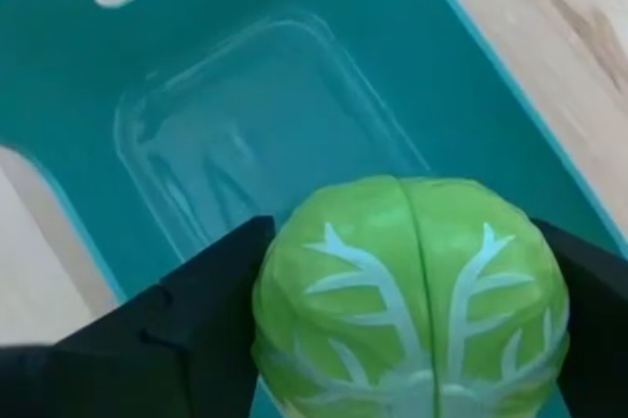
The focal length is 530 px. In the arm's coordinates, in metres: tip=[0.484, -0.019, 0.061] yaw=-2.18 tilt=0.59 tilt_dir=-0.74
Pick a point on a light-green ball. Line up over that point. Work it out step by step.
Light-green ball: pixel (412, 305)
Going straight down, the gripper lands at: (406, 247)
Offset right in the picture ≈ -0.005 m
Offset up in the picture ≈ -0.010 m
Picture right, in the arm's axes = (cos(yaw), sin(yaw)) = (cos(-2.18), sin(-2.18)) = (-0.572, -0.820)
Picture up, in the arm's axes = (-sin(yaw), cos(yaw)) = (0.820, -0.572)
Move = offset right * picture right + offset up * picture up = -0.005 * (-0.572, -0.820) + (-0.010) * (0.820, -0.572) = (-0.005, 0.010) m
New position = tip + move = (0.484, -0.019) + (-0.005, 0.010) = (0.479, -0.009) m
Length of the move = sqrt((-0.005)^2 + 0.010^2) = 0.011 m
Lined up already (within 0.02 m)? 0.011 < 0.02, so yes
